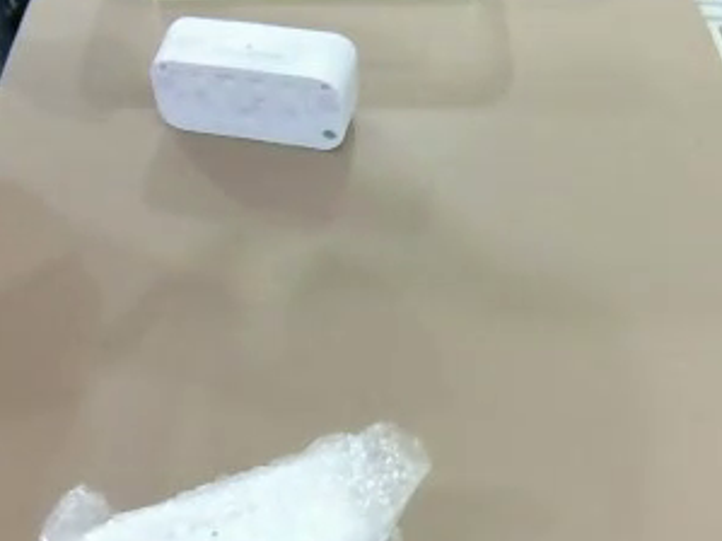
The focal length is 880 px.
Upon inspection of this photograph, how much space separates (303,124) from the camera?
59.8 centimetres

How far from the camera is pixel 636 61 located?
0.685 metres

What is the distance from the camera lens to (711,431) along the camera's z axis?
491 mm

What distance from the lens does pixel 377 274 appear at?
55.4 centimetres

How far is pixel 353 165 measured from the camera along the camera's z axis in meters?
0.609

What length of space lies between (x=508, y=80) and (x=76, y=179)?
33.2cm

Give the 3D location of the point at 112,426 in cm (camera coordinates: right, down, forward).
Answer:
(-14.4, 8.9, 48.8)

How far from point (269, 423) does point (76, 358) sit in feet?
0.424

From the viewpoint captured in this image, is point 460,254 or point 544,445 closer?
point 544,445

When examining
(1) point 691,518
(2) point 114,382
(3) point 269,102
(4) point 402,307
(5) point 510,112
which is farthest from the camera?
(5) point 510,112

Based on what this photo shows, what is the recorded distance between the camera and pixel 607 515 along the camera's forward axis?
45.9 centimetres

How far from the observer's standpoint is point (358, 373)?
51.2 cm

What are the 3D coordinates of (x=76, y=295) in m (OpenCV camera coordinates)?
(-0.182, 0.014, 0.543)

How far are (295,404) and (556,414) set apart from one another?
151 millimetres

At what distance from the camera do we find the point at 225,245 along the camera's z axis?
22.31 inches

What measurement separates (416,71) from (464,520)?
1.175 ft

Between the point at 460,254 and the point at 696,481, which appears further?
the point at 460,254

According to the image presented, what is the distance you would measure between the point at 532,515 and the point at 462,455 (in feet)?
0.171

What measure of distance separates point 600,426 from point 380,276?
165 mm

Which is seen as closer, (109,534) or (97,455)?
(109,534)

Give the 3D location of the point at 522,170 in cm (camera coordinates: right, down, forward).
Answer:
(11.4, -7.1, 60.9)

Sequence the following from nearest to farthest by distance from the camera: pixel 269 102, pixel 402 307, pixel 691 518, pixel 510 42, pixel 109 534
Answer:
pixel 109 534 < pixel 691 518 < pixel 402 307 < pixel 269 102 < pixel 510 42

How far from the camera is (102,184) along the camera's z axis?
1.966ft
